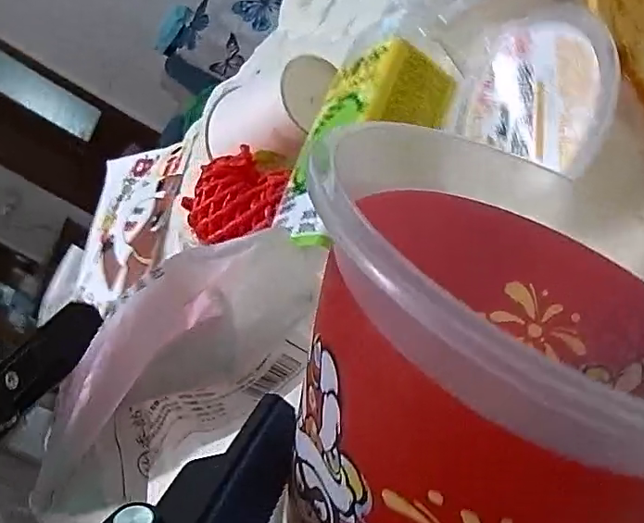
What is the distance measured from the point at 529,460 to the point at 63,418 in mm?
168

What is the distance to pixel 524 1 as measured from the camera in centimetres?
18.2

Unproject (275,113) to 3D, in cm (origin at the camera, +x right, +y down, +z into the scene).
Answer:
(-2.9, -8.4, 32.2)

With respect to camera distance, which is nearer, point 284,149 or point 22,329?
point 284,149

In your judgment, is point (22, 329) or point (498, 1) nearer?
point (498, 1)

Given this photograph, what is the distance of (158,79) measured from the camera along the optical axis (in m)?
2.322

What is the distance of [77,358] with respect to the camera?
7.25 inches

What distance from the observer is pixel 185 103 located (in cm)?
224.4

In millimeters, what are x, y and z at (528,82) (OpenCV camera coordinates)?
(62, -56, 162)

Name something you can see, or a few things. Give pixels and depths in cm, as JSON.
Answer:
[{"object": "thin translucent plastic bag", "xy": [159, 384], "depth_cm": 18.3}, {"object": "red plastic cup", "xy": [485, 486], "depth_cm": 6.6}]

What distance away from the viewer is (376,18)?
40.6 cm

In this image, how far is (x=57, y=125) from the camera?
2.982 metres

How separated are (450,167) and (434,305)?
65 mm

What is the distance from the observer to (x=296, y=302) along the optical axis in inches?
7.39

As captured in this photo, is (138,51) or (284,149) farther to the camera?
(138,51)

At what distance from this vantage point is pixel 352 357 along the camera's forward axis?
3.00 inches

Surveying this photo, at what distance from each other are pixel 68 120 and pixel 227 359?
3213mm

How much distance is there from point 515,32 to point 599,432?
0.152 metres
